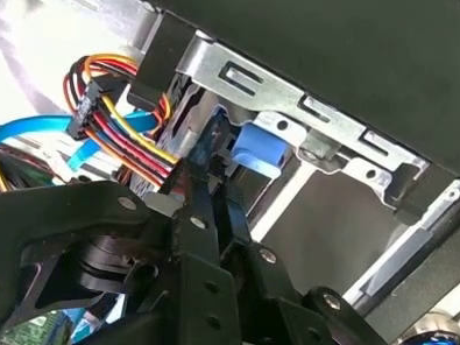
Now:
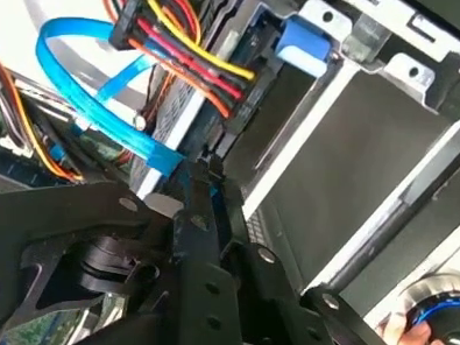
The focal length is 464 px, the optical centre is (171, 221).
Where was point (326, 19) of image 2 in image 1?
[280, 127]
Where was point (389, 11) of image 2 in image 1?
[340, 127]
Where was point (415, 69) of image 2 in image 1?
[372, 171]
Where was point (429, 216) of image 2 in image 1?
[389, 309]
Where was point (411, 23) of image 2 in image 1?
[363, 138]
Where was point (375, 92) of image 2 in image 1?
hidden
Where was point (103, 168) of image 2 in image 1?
hidden
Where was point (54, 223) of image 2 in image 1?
on the gripper
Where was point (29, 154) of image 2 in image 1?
hidden
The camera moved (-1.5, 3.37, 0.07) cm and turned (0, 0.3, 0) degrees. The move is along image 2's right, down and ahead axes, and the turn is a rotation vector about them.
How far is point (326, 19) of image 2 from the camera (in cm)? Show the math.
In image 1: (280, 127)
Lens distortion: small
With the camera's turn undone = (280, 127) rotated by (0, -0.3, 0) degrees = (277, 127)
Shift in y = 127 − 19 = 108 px
Pixels from centre = 127 − 221 = -94 px
Depth = (focal length × move down − pixels from centre × move ahead) ÷ shift = (464 × 3.37 − (-94) × 0.07) ÷ 108 = (1563.68 − (-6.58)) ÷ 108 = 1570.26 ÷ 108 = 14.5 cm
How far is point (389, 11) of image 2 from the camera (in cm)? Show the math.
In image 1: (340, 127)
Lens distortion: small
With the camera's turn undone = (340, 127) rotated by (0, -0.3, 0) degrees = (337, 127)
Shift in y = 127 − 11 = 116 px
Pixels from centre = 127 − 221 = -94 px
Depth = (focal length × move down − pixels from centre × move ahead) ÷ shift = (464 × 3.37 − (-94) × 0.07) ÷ 116 = (1563.68 − (-6.58)) ÷ 116 = 1570.26 ÷ 116 = 13.5 cm
